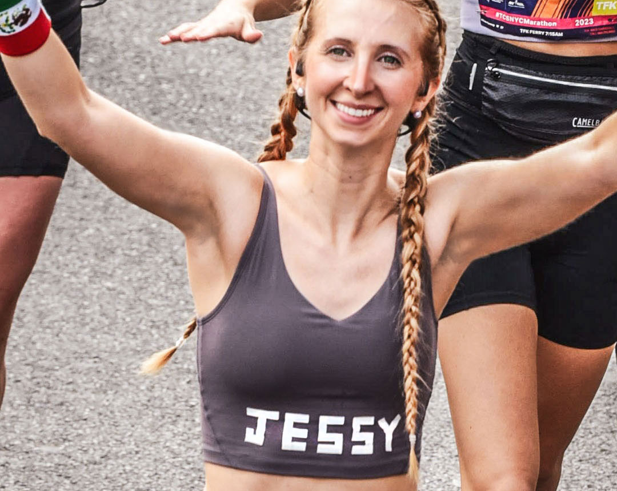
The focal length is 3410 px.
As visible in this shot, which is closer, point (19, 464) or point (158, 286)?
point (19, 464)

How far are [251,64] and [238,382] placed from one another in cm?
1086

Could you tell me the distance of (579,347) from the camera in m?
7.67

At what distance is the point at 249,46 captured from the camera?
17.3 m

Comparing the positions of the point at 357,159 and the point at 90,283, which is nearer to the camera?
the point at 357,159

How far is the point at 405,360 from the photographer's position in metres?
5.65

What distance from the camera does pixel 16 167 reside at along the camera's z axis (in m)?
8.23

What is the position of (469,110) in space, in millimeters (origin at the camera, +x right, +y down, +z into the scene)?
(362, -304, 7647)

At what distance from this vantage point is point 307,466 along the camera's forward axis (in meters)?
5.63

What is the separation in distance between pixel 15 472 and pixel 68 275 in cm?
274

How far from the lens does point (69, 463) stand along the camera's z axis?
10.2m

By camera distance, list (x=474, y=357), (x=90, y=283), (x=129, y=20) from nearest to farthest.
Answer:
(x=474, y=357) < (x=90, y=283) < (x=129, y=20)

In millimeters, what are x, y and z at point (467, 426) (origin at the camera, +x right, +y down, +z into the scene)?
(333, 378, 7132)

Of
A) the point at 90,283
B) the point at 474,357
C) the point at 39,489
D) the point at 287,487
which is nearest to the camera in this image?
the point at 287,487

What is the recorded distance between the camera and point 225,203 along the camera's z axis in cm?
570

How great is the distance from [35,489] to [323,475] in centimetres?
426

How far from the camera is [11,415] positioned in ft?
35.2

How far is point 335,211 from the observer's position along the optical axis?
5882mm

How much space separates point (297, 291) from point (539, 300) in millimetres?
2043

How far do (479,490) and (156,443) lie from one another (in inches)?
138

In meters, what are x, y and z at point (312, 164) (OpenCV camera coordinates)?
(0.01, -0.14, 5.93)

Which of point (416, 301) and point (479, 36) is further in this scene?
point (479, 36)

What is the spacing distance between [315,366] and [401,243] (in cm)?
38
